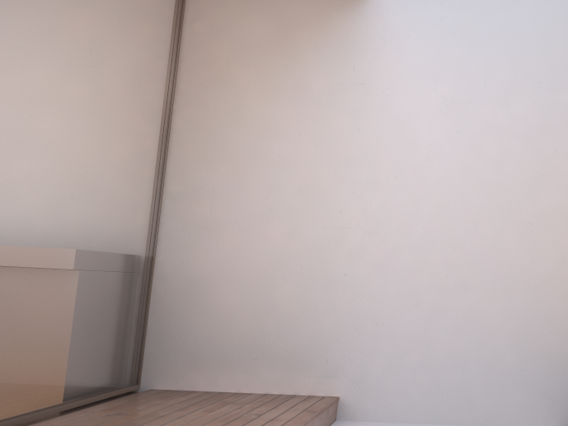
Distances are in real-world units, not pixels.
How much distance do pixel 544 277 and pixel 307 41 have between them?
2045mm

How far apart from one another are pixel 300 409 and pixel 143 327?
3.84 feet

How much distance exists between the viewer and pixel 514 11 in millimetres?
4126

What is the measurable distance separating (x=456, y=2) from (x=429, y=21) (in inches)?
8.0

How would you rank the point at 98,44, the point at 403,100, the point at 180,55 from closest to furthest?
the point at 98,44
the point at 403,100
the point at 180,55

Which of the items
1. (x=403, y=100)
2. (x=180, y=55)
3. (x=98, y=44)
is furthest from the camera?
(x=180, y=55)

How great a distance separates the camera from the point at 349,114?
4.33 metres

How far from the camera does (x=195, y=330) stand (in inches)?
174

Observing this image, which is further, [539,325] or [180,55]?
[180,55]

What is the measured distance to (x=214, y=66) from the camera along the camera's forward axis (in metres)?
4.58

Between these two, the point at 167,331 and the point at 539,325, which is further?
the point at 167,331

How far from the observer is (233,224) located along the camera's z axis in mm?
4436

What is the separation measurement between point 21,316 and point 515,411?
2.49 meters

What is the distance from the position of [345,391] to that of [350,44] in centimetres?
209

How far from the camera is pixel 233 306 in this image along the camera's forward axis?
4380 millimetres

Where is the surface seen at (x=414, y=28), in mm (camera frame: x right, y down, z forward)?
(744, -1136, 4282)

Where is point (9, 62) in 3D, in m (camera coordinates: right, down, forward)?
(-1.02, -0.59, 3.29)

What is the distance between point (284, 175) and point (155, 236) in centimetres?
80

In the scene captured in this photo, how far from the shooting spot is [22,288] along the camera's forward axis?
3.46 meters

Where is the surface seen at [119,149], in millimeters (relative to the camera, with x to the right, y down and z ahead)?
(-801, -325, 4101)

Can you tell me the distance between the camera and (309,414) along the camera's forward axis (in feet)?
11.9

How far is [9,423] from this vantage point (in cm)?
342
